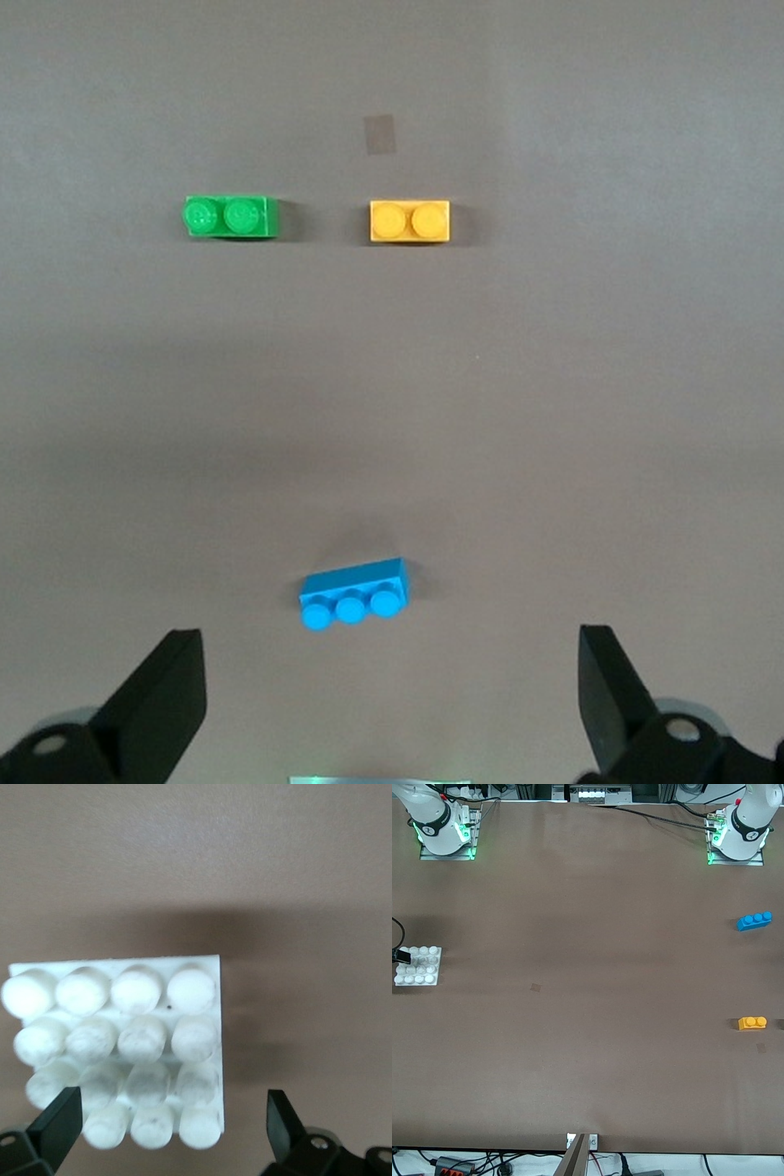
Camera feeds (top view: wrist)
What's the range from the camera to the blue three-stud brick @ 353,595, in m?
approx. 0.568 m
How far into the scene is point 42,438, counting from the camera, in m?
approx. 0.598 m
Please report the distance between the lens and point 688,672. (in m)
approx. 0.615 m
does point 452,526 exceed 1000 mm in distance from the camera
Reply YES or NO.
NO
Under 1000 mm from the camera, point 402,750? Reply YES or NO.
YES
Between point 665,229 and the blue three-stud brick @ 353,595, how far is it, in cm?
approx. 41.8 cm
